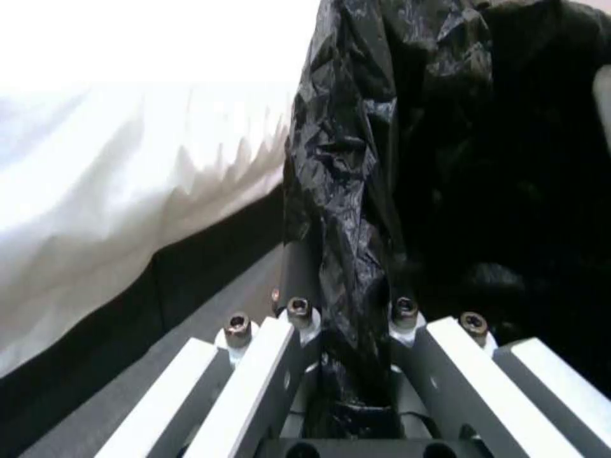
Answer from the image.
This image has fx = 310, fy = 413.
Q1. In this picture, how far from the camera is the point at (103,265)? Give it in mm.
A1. The point at (103,265) sits about 287 mm away.

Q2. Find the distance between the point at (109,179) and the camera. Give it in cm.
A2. Estimated at 25.9 cm.

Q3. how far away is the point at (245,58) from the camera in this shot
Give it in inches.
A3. Around 15.9 in.

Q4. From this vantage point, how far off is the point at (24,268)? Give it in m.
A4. Somewhere near 0.226 m.

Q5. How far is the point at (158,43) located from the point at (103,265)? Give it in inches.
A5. Looks like 6.6 in.

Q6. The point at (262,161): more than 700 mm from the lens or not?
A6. no

